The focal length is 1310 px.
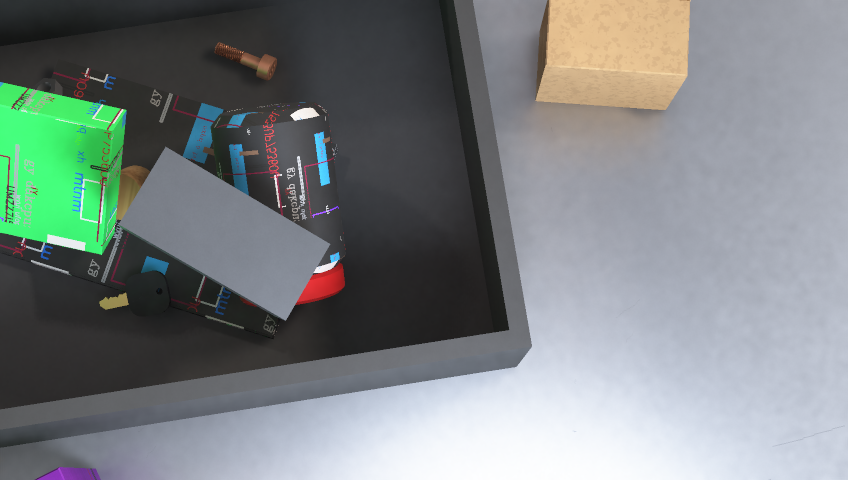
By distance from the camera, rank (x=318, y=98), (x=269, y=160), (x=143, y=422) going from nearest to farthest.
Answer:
(x=269, y=160)
(x=143, y=422)
(x=318, y=98)

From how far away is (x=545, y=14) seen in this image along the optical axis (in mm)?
786

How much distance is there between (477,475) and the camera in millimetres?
782

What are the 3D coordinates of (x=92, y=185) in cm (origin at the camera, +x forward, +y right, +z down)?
(73.1, -18.5, -3.0)

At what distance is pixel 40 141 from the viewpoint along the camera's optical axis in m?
0.72

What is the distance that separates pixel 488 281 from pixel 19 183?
27.4cm

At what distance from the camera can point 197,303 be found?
0.79 meters

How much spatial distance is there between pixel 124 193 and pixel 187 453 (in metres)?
0.16

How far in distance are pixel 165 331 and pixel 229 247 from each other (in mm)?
153

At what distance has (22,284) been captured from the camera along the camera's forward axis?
2.627 ft

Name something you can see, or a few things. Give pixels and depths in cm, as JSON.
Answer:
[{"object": "block", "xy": [224, 234], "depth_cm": 66.3}, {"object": "box", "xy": [613, 52], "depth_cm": 75.5}]

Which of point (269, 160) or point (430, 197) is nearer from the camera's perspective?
point (269, 160)

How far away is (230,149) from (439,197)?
0.490 feet

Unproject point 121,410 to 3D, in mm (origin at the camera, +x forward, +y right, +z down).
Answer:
(670, -155, 87)

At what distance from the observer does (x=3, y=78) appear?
2.705 feet

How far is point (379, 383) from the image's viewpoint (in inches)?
29.74

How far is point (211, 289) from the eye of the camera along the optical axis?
78.9cm

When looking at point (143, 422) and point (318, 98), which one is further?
point (318, 98)
